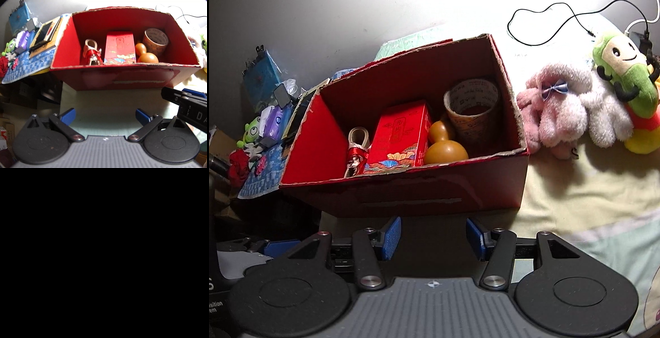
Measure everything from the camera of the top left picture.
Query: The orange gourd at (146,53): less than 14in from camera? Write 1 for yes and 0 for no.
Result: 1
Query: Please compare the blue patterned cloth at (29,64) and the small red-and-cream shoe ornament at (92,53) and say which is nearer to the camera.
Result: The small red-and-cream shoe ornament
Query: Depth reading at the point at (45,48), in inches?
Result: About 13.6in
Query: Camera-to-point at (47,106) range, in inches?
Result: About 41.0in
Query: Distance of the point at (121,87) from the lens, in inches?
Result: About 8.9in
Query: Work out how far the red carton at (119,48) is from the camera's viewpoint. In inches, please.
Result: About 9.4in
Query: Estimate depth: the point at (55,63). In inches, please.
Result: About 6.1in
